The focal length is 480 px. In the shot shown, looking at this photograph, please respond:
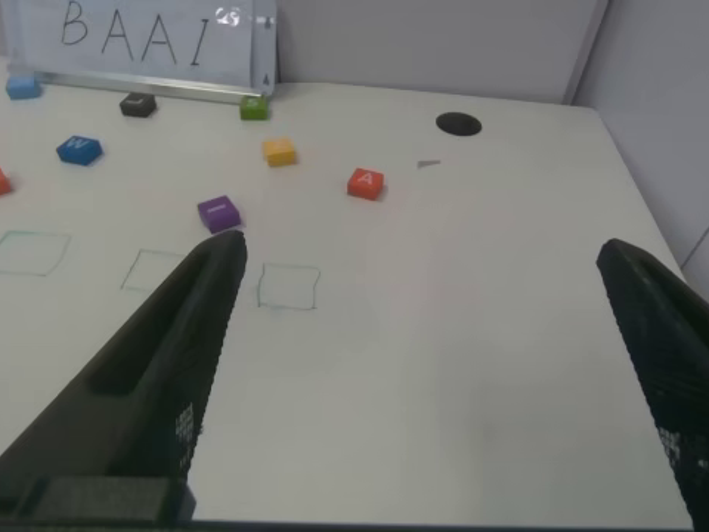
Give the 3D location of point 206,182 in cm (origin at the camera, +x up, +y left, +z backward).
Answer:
(8.6, 15.3, -50.7)

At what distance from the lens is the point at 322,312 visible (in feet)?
1.286

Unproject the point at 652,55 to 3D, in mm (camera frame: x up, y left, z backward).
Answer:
(240, -339, -524)

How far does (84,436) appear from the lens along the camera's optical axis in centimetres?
7.1

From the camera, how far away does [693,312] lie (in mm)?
94

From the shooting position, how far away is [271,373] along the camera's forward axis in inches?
13.81

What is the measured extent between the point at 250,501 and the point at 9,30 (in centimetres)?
67.1

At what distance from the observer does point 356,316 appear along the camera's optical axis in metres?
0.389

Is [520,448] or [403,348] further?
[403,348]

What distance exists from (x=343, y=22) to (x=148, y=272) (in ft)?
1.342

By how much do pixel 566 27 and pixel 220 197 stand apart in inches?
19.20

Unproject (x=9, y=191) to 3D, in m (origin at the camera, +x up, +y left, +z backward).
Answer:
(0.072, 0.335, -0.486)

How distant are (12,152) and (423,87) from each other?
49.9cm

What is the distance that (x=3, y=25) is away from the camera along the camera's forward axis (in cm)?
66.9

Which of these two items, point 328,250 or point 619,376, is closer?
point 619,376

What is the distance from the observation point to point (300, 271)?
42.4 cm

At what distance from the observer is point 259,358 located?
0.360 m

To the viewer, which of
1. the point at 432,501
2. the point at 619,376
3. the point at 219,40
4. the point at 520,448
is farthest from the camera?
the point at 219,40

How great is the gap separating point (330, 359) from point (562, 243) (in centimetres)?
25.9

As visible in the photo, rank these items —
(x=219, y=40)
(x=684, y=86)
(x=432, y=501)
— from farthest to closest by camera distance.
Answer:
(x=219, y=40) > (x=684, y=86) > (x=432, y=501)

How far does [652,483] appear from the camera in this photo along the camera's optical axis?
0.971ft

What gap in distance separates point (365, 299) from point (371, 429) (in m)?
0.115

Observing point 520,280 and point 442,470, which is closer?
point 442,470
